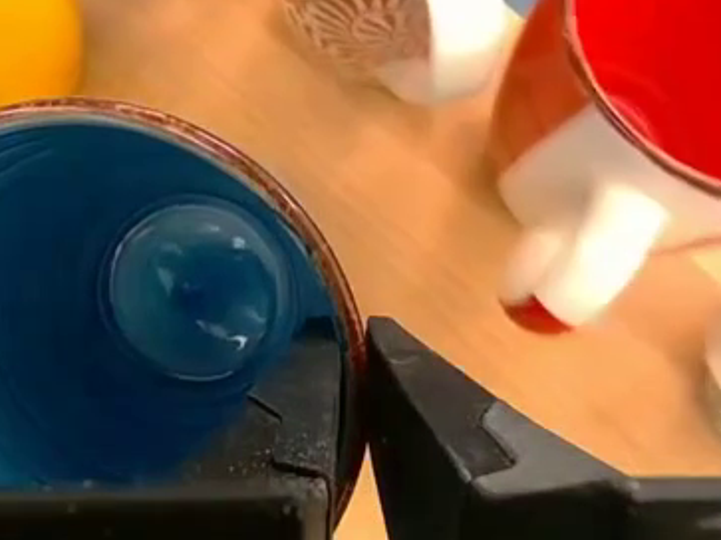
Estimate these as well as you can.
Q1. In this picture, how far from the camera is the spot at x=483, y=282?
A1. 23.6 cm

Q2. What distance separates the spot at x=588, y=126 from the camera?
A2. 14.2 cm

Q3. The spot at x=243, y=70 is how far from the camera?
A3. 24.5 cm

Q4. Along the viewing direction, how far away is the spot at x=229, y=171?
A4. 9.2 cm

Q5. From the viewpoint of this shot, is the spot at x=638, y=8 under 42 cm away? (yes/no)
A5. yes

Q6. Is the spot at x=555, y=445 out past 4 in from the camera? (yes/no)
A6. no

